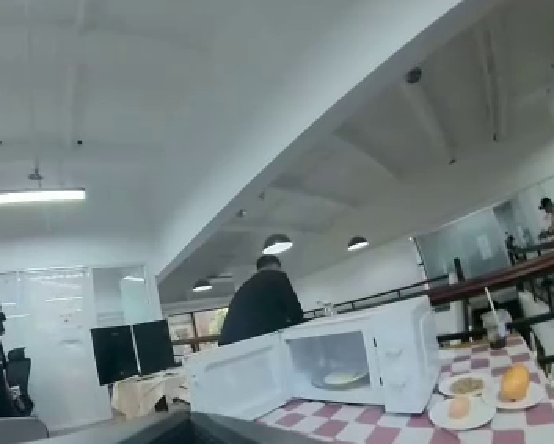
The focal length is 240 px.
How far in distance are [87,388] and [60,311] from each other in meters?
1.193

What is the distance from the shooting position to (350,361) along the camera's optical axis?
0.837 m

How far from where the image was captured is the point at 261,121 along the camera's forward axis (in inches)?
77.24

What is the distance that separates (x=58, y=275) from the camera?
7.741ft

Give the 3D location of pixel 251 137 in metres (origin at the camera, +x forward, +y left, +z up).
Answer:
(2.041, 0.181, 0.707)

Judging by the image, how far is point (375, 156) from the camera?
4.395 meters

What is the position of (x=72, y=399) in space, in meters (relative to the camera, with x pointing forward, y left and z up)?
(1.671, 2.515, -2.216)

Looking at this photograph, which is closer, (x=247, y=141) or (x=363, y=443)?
(x=363, y=443)

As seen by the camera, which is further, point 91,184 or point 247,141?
point 91,184

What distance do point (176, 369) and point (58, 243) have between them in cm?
277.9

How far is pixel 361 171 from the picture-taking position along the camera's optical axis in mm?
4735

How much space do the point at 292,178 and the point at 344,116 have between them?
2.754m

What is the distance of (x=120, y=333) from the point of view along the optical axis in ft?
4.926

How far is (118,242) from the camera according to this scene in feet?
10.560

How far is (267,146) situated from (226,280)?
423.3cm

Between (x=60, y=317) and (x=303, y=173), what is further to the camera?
(x=303, y=173)

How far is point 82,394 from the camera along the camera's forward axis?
179.3cm

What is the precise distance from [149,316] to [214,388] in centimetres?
336.6

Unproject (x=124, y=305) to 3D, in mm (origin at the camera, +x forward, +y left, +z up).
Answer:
(2955, 2304, -1213)

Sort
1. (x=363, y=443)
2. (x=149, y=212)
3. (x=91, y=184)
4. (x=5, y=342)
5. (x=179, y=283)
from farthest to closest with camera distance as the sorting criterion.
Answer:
(x=179, y=283) → (x=149, y=212) → (x=91, y=184) → (x=5, y=342) → (x=363, y=443)

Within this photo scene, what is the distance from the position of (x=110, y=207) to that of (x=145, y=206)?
2.049 feet

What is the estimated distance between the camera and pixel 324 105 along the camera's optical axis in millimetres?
1552

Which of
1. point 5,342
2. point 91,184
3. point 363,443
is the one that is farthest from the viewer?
point 91,184
